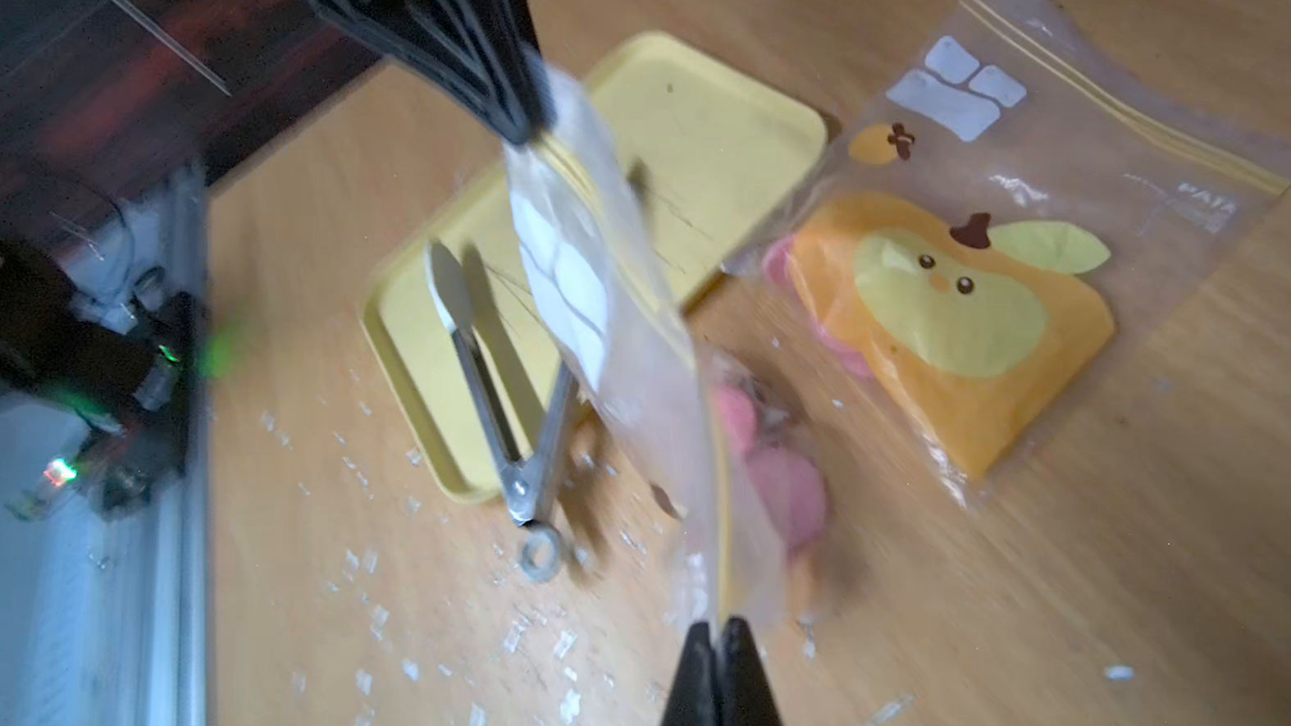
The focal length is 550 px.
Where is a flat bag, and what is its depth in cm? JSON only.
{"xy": [1017, 248], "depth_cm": 25.1}
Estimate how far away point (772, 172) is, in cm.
34.9
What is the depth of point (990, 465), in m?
0.232
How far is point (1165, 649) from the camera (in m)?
0.190
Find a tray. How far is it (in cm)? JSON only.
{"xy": [709, 130], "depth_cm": 38.6}
